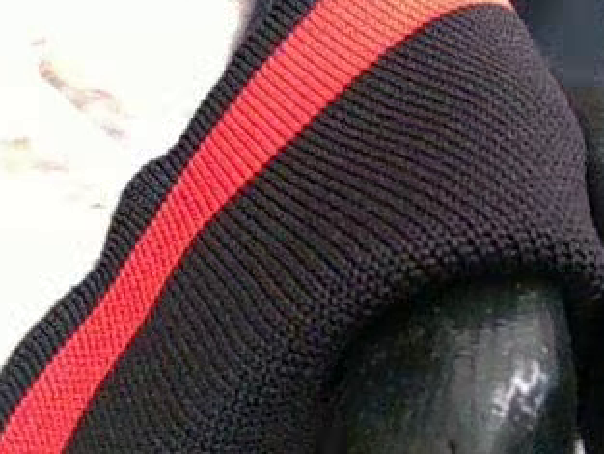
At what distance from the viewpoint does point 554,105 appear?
0.068 m

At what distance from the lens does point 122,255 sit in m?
0.098

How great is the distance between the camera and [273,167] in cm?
7.5

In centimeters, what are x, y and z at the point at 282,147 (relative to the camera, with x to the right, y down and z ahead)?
(-0.2, -0.7, 7.5)

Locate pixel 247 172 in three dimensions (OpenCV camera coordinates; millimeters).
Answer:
(-5, -5, 78)

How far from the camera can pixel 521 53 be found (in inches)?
2.80

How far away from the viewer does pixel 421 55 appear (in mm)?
69

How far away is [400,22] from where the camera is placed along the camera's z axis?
0.233ft

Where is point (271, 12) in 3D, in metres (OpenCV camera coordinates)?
(-0.003, -0.022, 0.080)

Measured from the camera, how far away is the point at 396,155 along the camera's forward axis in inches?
2.54

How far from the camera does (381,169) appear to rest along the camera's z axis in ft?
0.212

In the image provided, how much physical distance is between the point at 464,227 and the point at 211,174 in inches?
1.30

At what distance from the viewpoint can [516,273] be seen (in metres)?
0.058

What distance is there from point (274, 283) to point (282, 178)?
10 mm

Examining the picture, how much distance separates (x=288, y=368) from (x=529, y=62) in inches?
1.38

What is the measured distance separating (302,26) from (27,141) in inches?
41.35

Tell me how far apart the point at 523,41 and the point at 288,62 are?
2.3 centimetres
